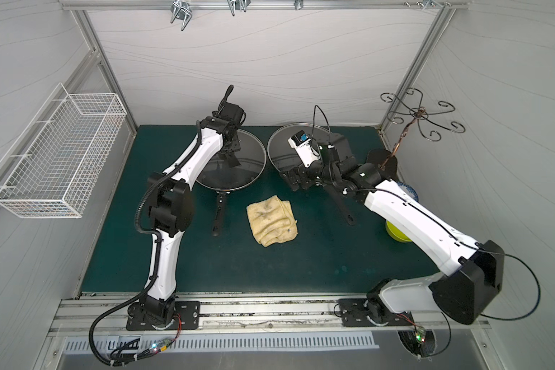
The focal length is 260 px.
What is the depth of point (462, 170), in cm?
81.7
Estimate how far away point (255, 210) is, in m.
0.949
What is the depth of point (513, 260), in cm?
40.3
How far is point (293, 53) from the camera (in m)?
0.983
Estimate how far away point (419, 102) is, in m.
0.876
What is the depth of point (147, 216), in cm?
59.2
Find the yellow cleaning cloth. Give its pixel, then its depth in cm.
(272, 220), 92.4 cm
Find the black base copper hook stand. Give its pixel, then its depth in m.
(415, 111), 0.844 m
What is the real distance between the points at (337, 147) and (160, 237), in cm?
44.1
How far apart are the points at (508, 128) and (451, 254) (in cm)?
48.1
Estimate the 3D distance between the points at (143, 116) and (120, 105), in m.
0.414
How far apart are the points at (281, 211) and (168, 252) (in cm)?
46.0
